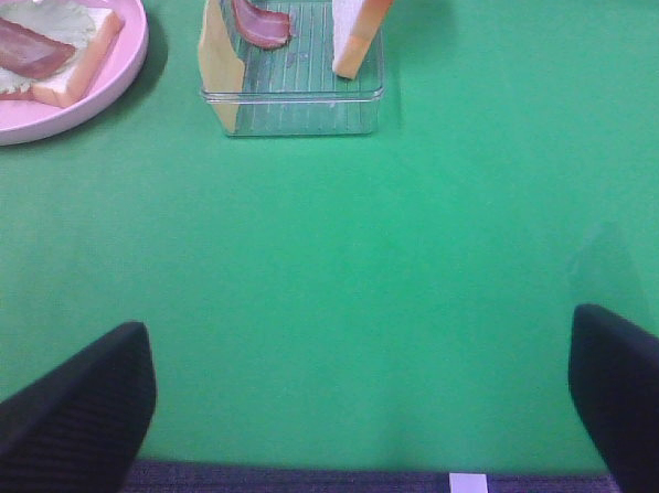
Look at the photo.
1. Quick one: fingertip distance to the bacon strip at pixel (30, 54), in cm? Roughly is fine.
Roughly 45 centimeters.
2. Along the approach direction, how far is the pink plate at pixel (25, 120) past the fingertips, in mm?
Roughly 339 millimeters.
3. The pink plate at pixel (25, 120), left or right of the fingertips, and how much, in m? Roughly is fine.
0.25 meters left.
